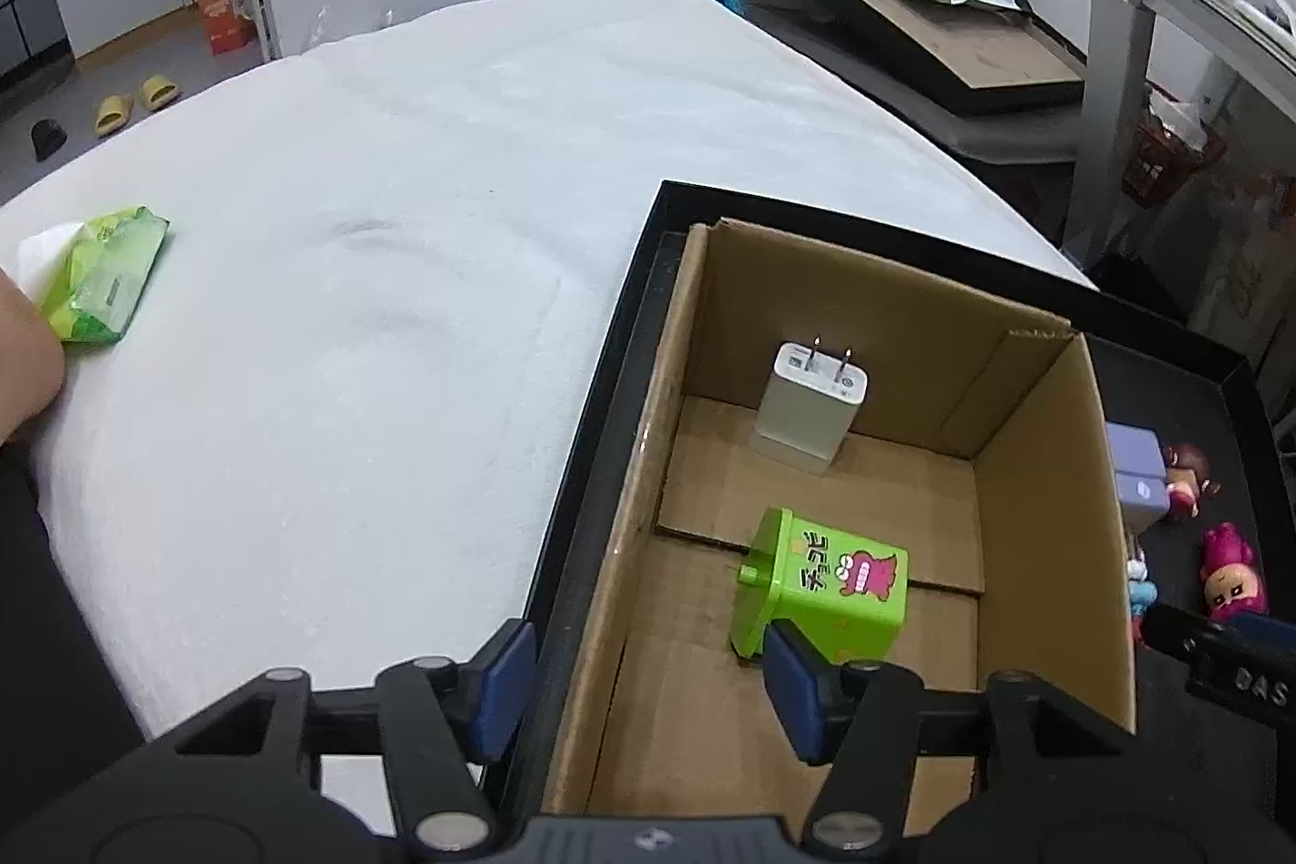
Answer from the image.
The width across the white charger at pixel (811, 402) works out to 0.036 m.
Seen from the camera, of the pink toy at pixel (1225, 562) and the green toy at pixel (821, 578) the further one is the pink toy.
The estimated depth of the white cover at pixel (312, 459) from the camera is 0.278 m.
